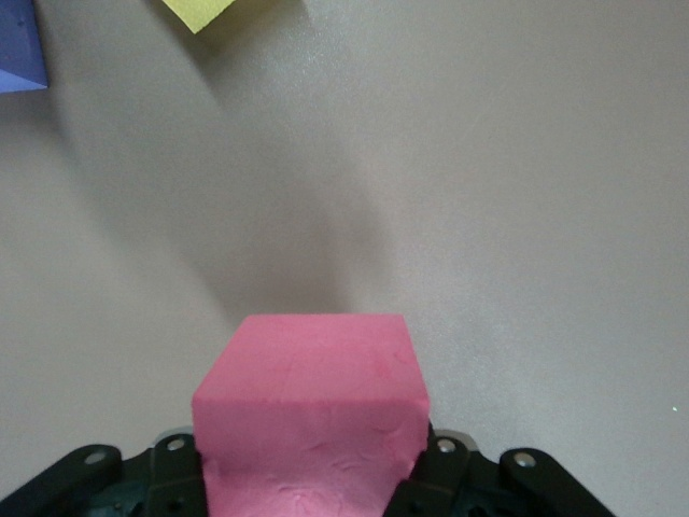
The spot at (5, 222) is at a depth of 0.224 metres.
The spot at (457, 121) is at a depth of 0.213 metres.
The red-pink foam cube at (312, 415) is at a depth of 0.107 metres.
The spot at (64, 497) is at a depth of 0.092 metres.
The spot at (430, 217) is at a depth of 0.221 metres.
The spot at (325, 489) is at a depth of 0.112 metres.
